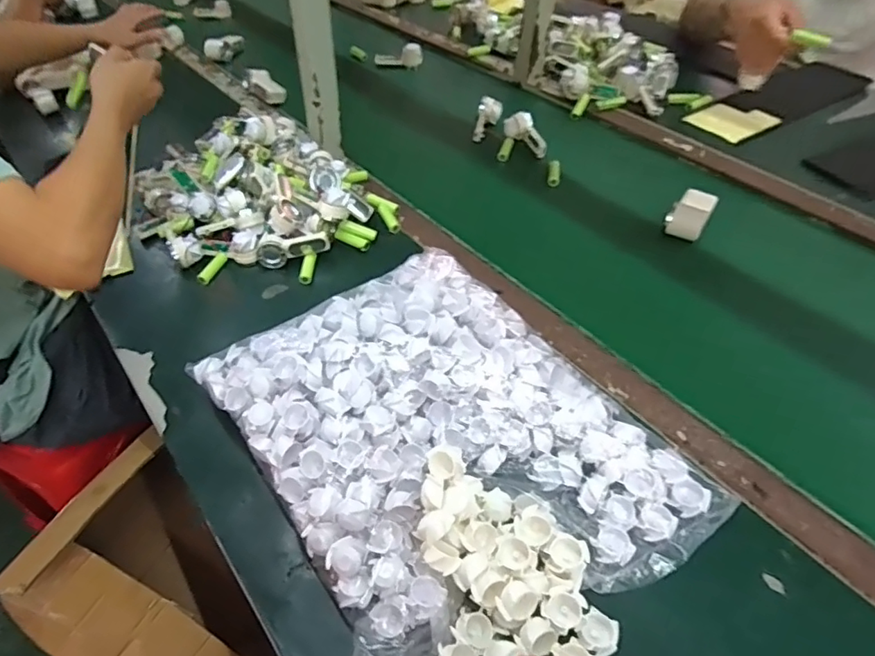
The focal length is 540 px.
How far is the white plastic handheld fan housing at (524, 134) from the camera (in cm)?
85.8
